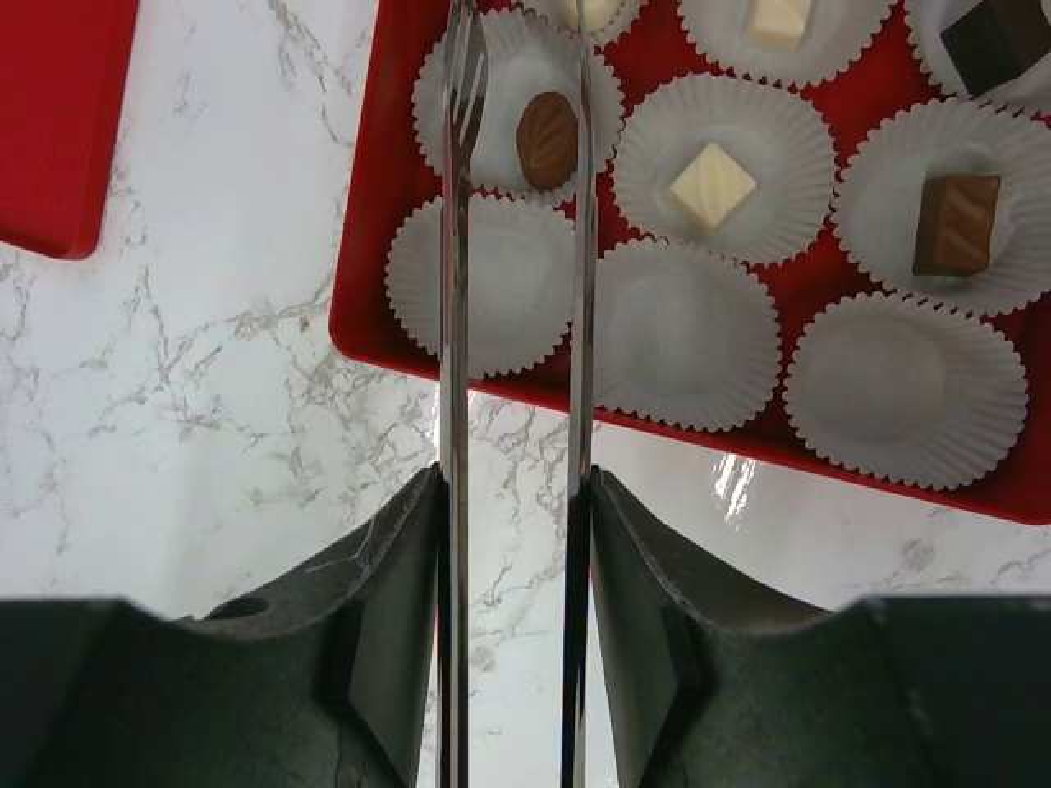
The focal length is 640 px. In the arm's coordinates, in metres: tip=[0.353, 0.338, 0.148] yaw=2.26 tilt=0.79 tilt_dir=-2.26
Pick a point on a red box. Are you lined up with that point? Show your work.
Red box: at (391, 181)
Where the gripper would land if lowered straight down: (576, 416)
Error right in the picture ≈ -0.066 m
Error up in the picture ≈ 0.093 m
Picture right, in the arm's axes = (cos(yaw), sin(yaw)) = (cos(2.26), sin(2.26)) = (-0.636, 0.772)
Picture up, in the arm's axes = (-sin(yaw), cos(yaw)) = (-0.772, -0.636)
Move = error right × picture right + error up × picture up = -0.066 × (-0.636, 0.772) + 0.093 × (-0.772, -0.636) = (-0.030, -0.110) m
Target = tip + move = (0.353, 0.338) + (-0.030, -0.110) = (0.323, 0.228) m
Length of the move = √((-0.030)² + (-0.110)²) = 0.114 m
Lined up (within 0.02 m)? 0.114 ≥ 0.02, so no
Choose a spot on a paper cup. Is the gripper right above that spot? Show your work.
Paper cup: at (904, 389)
Where the gripper would land if lowered straight down: (576, 416)
Error right in the picture ≈ 0.127 m
Error up in the picture ≈ 0.012 m
Picture right, in the arm's axes = (cos(yaw), sin(yaw)) = (cos(2.26), sin(2.26)) = (-0.636, 0.772)
Picture up, in the arm's axes = (-sin(yaw), cos(yaw)) = (-0.772, -0.636)
Move = error right × picture right + error up × picture up = 0.127 × (-0.636, 0.772) + 0.012 × (-0.772, -0.636) = (-0.090, 0.090) m
Target = tip + move = (0.353, 0.338) + (-0.090, 0.090) = (0.263, 0.428) m
Length of the move = √((-0.090)² + 0.090²) = 0.127 m
Lined up (within 0.02 m)? 0.127 ≥ 0.02, so no
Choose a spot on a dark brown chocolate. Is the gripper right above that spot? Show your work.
Dark brown chocolate: at (1002, 36)
Where the gripper would land if lowered straight down: (576, 416)
Error right in the picture ≈ 0.146 m
Error up in the picture ≈ 0.131 m
Picture right, in the arm's axes = (cos(yaw), sin(yaw)) = (cos(2.26), sin(2.26)) = (-0.636, 0.772)
Picture up, in the arm's axes = (-sin(yaw), cos(yaw)) = (-0.772, -0.636)
Move = error right × picture right + error up × picture up = 0.146 × (-0.636, 0.772) + 0.131 × (-0.772, -0.636) = (-0.194, 0.029) m
Target = tip + move = (0.353, 0.338) + (-0.194, 0.029) = (0.159, 0.367) m
Length of the move = √((-0.194)² + 0.029²) = 0.196 m
Lined up (within 0.02 m)? 0.196 ≥ 0.02, so no
